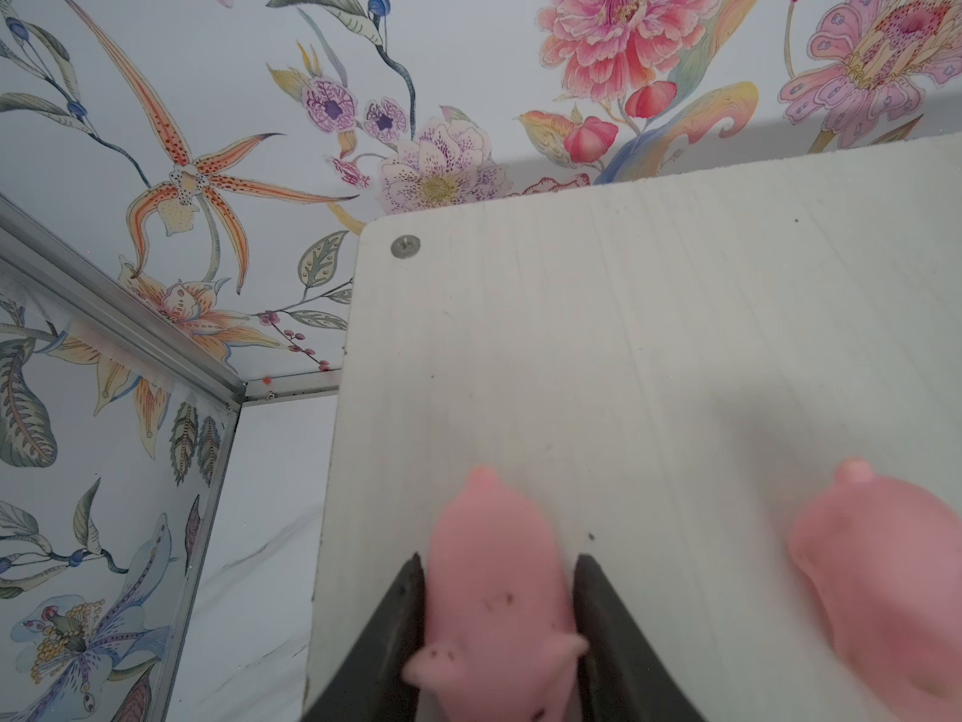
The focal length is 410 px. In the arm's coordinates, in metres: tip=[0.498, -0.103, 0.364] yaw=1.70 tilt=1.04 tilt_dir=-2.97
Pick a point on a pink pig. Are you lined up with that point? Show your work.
Pink pig: pixel (504, 648)
Where the gripper would land if lowered vertically: (501, 580)
Error right in the image ≈ 0.002 m
Error up in the image ≈ -0.012 m
Image right, in the arm's axes = (cos(yaw), sin(yaw)) = (cos(1.70), sin(1.70)) = (-0.129, 0.992)
Image up, in the arm's axes = (-sin(yaw), cos(yaw)) = (-0.992, -0.129)
Move = error right × image right + error up × image up = 0.002 × (-0.129, 0.992) + (-0.012) × (-0.992, -0.129) = (0.012, 0.004) m
Target = tip + move = (0.498, -0.103) + (0.012, 0.004) = (0.510, -0.099) m
Length of the move = √(0.012² + 0.004²) = 0.013 m
Lined up (within 0.02 m)? 0.013 < 0.02, so yes
